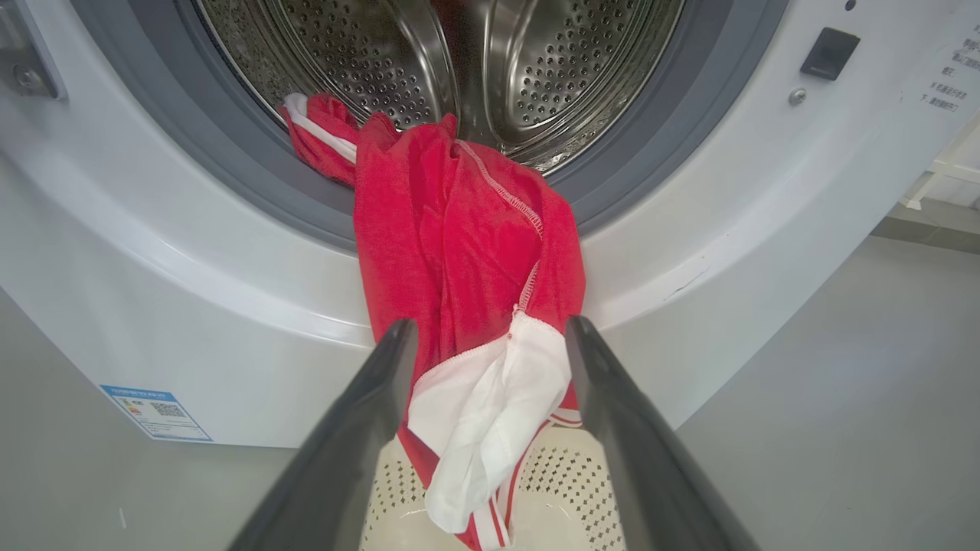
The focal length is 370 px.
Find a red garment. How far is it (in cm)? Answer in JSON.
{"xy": [454, 246], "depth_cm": 23.9}
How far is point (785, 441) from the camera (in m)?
0.571
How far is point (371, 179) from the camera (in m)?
0.237
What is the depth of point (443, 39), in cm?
44.4
